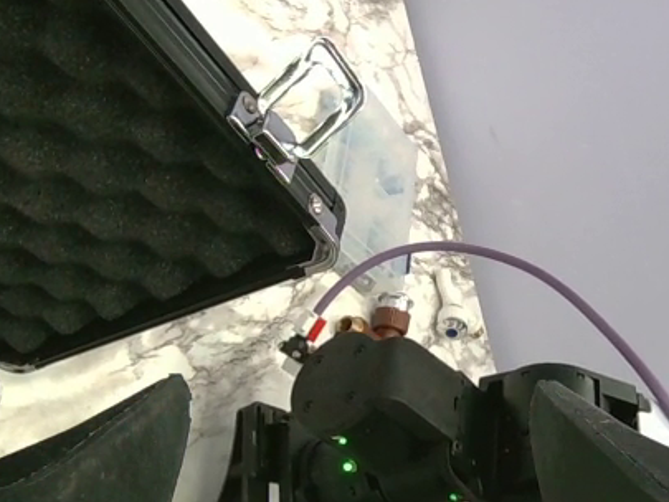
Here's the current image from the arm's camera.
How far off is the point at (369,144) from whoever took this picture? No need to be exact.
About 28 inches from the camera.
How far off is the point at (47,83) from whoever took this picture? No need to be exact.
About 8 inches from the camera.
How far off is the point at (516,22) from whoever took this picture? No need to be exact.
About 35 inches from the camera.
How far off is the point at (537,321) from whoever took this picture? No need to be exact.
About 35 inches from the camera.
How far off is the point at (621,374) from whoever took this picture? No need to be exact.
About 33 inches from the camera.
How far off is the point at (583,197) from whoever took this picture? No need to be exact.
About 34 inches from the camera.
